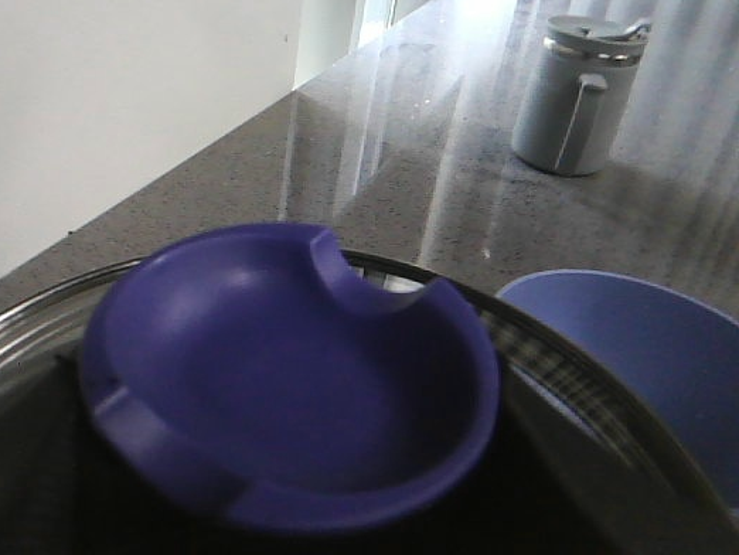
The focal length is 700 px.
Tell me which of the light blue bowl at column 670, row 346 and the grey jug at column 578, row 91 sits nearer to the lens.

light blue bowl

